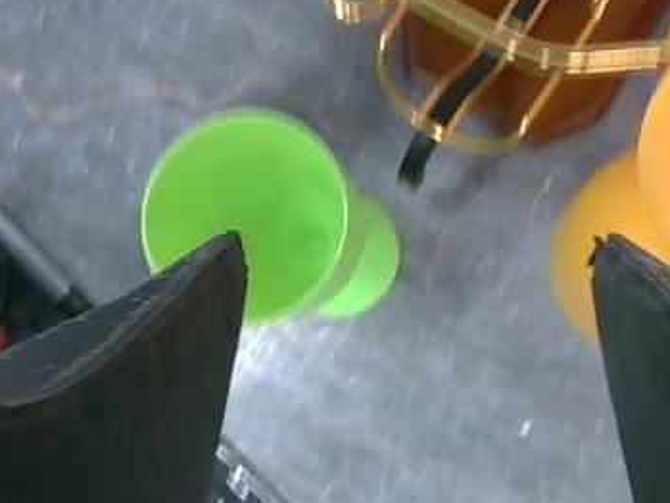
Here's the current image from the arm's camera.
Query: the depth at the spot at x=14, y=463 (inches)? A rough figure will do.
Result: 3 inches
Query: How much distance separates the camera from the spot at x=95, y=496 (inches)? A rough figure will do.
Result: 4 inches
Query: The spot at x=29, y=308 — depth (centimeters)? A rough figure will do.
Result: 49 centimeters
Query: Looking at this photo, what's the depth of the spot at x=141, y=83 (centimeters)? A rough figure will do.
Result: 50 centimeters
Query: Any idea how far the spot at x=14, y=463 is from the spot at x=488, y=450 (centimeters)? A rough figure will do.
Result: 38 centimeters
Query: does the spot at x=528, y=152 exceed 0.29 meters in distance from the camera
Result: yes
